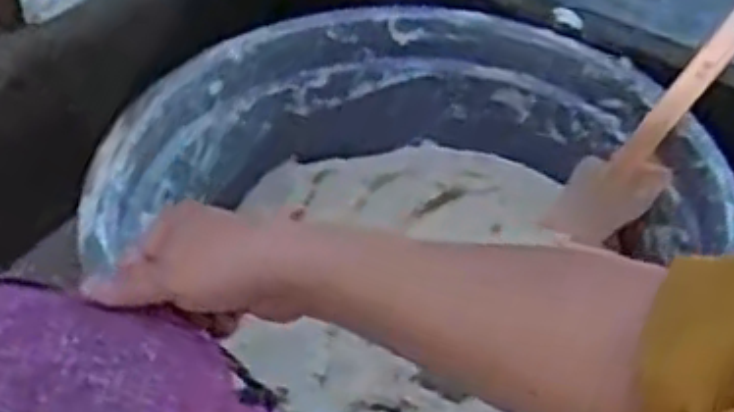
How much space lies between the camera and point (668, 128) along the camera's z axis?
747mm

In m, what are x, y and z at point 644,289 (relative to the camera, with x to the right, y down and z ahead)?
(0.119, 0.036, 0.472)

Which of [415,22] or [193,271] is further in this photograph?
[415,22]

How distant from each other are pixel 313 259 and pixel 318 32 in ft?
1.198

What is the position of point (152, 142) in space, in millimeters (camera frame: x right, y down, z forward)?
(-151, -45, 796)

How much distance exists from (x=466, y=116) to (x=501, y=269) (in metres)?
0.387

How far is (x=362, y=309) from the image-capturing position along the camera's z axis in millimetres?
536

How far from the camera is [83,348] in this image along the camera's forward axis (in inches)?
22.25

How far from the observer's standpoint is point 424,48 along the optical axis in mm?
868

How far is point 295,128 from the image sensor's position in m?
0.894

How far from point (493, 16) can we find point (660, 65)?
0.137m

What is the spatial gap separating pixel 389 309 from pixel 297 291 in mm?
48

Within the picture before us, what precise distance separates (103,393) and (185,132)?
1.032 feet

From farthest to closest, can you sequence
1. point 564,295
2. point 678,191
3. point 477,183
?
point 477,183 → point 678,191 → point 564,295

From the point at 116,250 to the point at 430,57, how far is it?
0.308 meters

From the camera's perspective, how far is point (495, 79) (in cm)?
86.9

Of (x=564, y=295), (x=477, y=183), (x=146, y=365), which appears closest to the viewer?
(x=564, y=295)

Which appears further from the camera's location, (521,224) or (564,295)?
(521,224)

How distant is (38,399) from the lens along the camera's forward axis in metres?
0.547

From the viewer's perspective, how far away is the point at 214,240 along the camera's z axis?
1.861 feet

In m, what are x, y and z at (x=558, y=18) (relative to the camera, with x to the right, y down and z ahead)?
(0.143, -0.140, 0.831)

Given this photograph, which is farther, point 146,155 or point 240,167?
point 240,167

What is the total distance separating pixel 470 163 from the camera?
2.887ft
